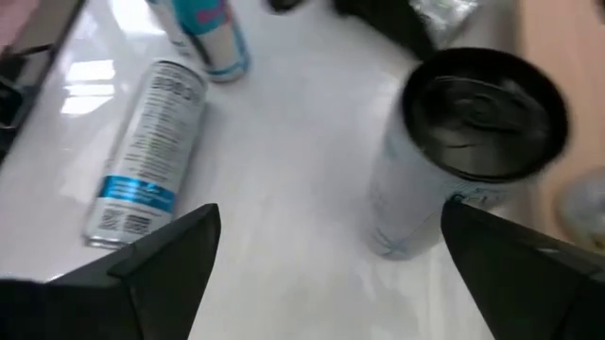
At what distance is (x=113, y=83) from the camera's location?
332 millimetres

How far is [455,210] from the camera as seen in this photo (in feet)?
0.326

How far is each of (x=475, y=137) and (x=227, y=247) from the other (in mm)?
206

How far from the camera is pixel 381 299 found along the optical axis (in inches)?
8.80

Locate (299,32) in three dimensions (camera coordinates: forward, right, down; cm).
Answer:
(32.9, -0.2, -14.7)

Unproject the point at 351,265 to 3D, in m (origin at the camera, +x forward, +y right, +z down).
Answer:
(0.235, 0.038, 0.074)

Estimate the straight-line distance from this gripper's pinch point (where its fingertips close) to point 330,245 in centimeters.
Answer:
14.0

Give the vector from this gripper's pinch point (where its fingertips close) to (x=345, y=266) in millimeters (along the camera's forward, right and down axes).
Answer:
(126, 24, 56)

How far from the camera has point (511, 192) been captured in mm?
98

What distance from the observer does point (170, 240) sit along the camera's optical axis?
7.7 cm

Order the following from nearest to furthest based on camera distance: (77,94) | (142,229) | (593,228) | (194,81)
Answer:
(593,228)
(142,229)
(194,81)
(77,94)

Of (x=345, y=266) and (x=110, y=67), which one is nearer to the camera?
(x=345, y=266)

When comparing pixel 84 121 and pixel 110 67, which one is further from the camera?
pixel 110 67

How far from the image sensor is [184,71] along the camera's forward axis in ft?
0.856

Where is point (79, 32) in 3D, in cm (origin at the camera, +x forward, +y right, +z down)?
(37.0, -26.9, -16.6)

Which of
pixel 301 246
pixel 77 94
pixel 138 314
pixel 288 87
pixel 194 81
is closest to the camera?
pixel 138 314

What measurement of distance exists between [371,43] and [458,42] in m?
0.080

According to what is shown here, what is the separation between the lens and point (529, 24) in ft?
0.806

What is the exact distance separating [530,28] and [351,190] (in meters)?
0.193

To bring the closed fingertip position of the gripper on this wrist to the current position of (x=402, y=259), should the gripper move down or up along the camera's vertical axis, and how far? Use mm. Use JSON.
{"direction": "down", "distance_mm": 47}

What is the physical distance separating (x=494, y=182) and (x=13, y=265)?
14.32 inches

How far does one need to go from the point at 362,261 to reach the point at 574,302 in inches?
7.10

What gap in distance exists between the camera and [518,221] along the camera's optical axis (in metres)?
0.231

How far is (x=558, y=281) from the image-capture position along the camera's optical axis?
64 mm

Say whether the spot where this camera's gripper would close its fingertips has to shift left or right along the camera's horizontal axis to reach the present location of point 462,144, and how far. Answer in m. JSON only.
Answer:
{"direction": "right", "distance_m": 0.041}

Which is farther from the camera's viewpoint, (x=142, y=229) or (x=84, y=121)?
(x=84, y=121)

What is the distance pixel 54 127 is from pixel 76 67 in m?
0.079
